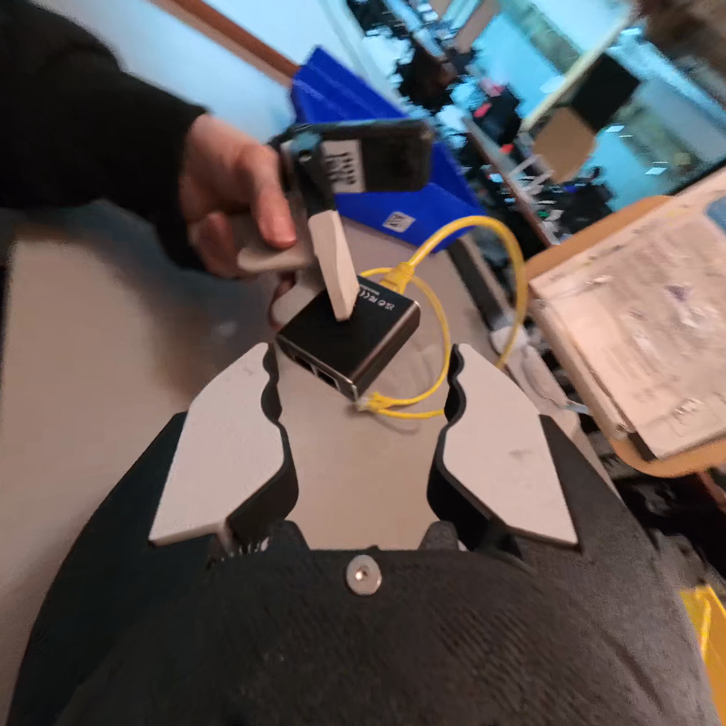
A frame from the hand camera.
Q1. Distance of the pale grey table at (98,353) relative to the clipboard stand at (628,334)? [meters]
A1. 0.573 meters

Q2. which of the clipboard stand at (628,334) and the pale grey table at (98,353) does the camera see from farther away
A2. the clipboard stand

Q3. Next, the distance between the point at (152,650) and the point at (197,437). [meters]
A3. 0.045 meters

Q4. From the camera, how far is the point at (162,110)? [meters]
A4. 0.176 meters

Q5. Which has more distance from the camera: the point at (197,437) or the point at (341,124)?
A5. the point at (341,124)

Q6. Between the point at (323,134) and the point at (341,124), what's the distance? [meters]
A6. 0.015 meters

